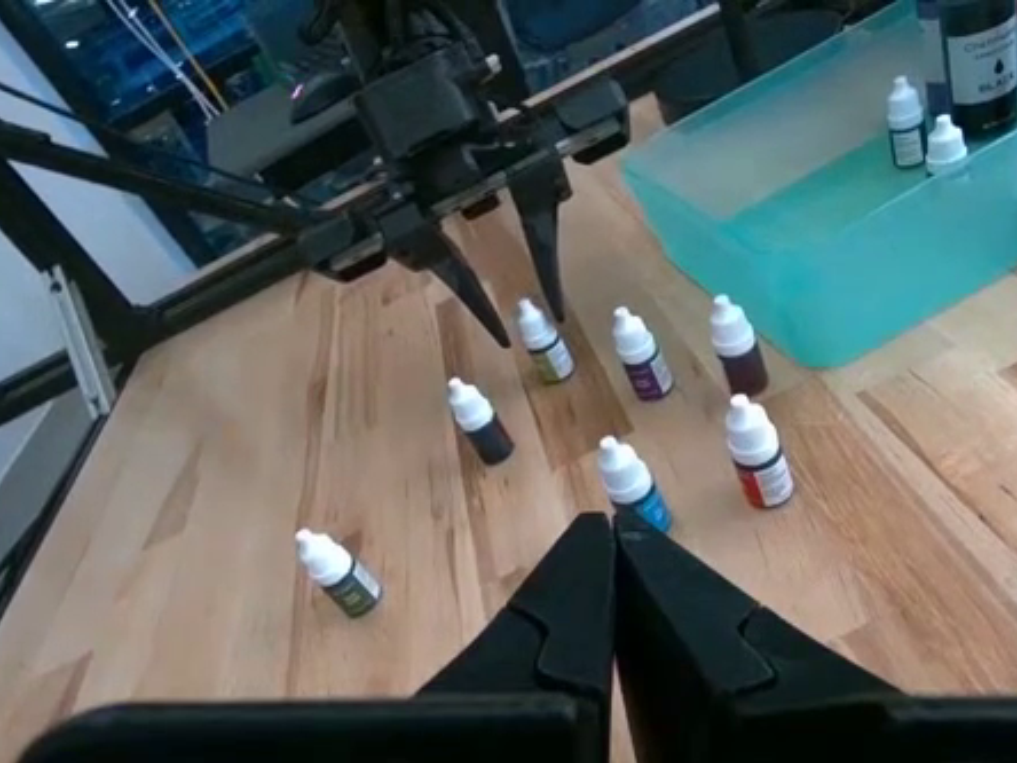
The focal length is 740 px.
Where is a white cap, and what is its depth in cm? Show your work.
Pixel: (628, 480)
Edge pixels: (607, 439), (638, 500)
Apparent span = sqrt((638 - 607)**2 + (500 - 439)**2) = 68 px
Real span ~ 2.6 cm
Depth = focal length * real span / apparent span = 740 * 2.6 / 68 = 28.3 cm
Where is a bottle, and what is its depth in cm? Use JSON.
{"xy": [342, 576], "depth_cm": 31.8}
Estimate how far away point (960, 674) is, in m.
0.21
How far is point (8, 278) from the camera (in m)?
2.68
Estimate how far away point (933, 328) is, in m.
0.32
